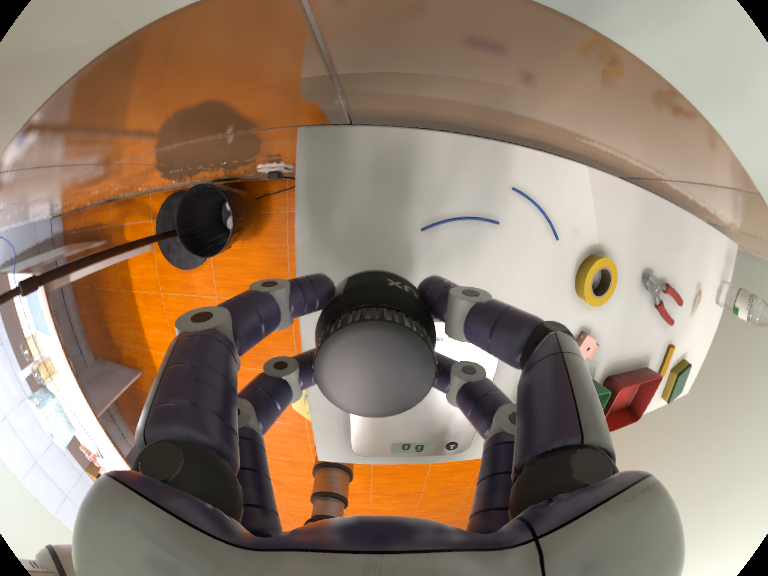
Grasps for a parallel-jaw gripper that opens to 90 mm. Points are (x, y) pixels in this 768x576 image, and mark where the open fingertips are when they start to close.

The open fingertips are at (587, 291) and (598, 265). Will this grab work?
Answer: No

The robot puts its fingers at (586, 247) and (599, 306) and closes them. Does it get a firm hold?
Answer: Yes

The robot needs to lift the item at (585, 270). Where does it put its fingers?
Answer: [[581, 308], [605, 247]]

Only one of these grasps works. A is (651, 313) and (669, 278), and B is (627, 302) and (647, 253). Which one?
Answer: A

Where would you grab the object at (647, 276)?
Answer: [[652, 314], [669, 278]]

